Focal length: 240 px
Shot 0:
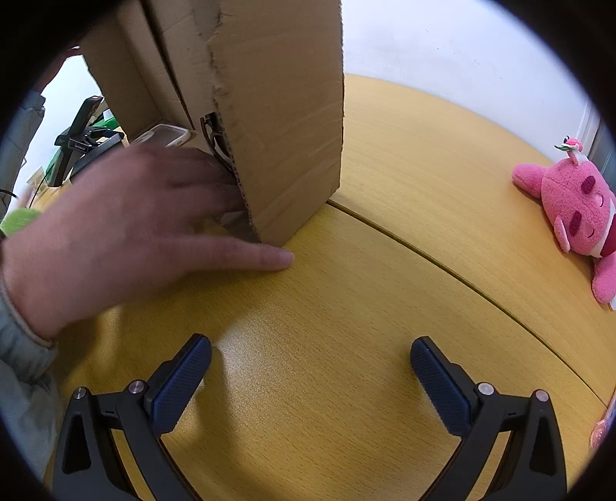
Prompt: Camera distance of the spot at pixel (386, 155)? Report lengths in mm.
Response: That's 228mm.

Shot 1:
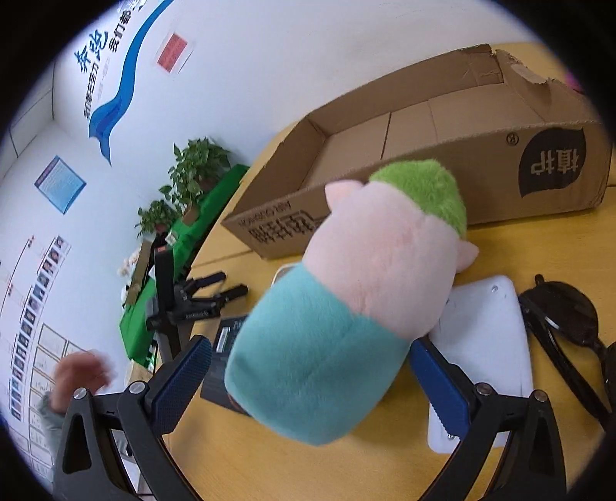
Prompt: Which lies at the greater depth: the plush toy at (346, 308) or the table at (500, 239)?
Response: That's the table.

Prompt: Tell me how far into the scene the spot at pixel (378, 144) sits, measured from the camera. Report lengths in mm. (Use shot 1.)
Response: That's 326mm.

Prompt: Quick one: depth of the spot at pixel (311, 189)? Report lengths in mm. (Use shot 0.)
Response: It's 142mm away.

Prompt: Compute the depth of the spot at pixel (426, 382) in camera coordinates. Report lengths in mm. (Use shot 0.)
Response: Roughly 82mm from the viewpoint.

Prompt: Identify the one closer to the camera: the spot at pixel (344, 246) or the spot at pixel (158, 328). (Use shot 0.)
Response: It looks like the spot at pixel (158, 328) is nearer.

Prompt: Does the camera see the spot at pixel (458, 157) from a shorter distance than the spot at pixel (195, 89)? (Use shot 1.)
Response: Yes

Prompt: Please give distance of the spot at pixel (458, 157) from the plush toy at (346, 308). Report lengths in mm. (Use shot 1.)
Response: About 129mm apart.

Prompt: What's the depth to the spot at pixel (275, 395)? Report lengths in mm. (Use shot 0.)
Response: About 99mm from the camera.

